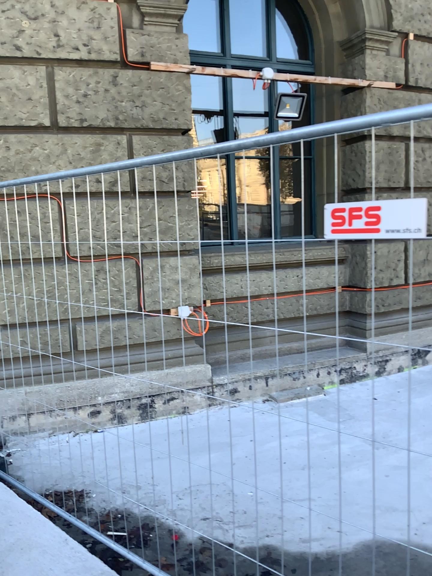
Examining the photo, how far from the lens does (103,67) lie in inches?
148

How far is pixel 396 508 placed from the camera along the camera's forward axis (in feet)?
9.02

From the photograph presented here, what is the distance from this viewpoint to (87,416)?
155 inches

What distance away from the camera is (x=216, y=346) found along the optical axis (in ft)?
15.1

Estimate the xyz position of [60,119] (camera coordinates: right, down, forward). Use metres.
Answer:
(-1.21, -1.28, 3.74)

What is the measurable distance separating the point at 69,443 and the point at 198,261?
6.24ft

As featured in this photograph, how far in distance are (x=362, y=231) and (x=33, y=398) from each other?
3.30 meters

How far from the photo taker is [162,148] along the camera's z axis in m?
3.96

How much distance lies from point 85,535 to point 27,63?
130 inches

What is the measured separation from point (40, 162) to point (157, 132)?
0.96m

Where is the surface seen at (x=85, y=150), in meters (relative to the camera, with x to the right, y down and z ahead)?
(-1.04, -1.05, 3.80)

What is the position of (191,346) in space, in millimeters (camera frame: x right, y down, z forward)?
(-213, 581, 4258)

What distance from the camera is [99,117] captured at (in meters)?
3.81

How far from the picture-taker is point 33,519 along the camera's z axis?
7.99 feet

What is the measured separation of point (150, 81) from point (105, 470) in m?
3.00

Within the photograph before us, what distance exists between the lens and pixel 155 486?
10.2 feet

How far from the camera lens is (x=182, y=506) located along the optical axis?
2.92 metres
